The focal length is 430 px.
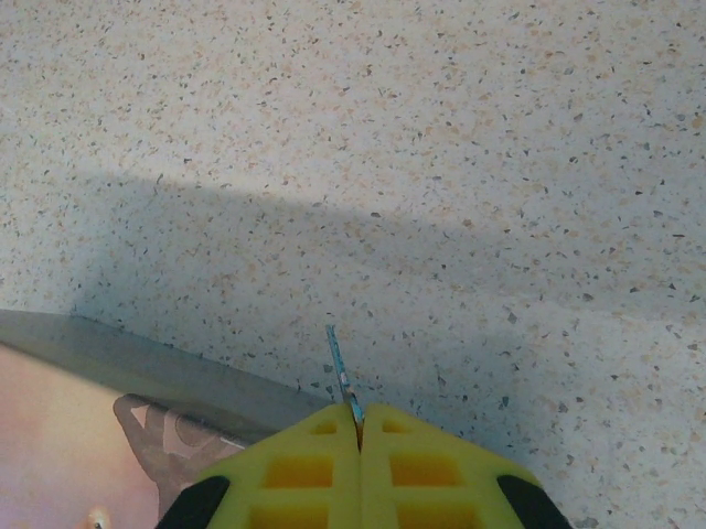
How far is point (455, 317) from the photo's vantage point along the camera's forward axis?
17.3 cm

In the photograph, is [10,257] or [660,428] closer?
[660,428]

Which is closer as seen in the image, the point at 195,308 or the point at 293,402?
the point at 293,402

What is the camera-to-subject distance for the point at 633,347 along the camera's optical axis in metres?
0.153

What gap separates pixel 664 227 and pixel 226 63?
0.221m

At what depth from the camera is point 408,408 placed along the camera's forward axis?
0.565ft

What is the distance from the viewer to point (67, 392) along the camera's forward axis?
0.114m

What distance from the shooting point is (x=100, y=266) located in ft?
0.764

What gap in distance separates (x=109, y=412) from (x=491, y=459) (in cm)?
9.3

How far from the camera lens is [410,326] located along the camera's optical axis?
178mm

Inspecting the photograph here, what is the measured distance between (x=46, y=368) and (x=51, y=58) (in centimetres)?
25.5

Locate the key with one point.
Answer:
(341, 373)

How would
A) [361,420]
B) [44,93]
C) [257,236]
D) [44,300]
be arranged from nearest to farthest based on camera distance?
[361,420], [257,236], [44,300], [44,93]

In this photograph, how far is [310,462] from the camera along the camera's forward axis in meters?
0.072

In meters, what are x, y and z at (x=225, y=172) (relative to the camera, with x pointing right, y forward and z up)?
(-0.066, 0.220, 0.049)

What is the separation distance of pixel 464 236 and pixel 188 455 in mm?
128

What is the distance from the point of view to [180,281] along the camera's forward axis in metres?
0.216

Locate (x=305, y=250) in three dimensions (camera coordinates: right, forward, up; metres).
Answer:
(-0.023, 0.198, 0.008)
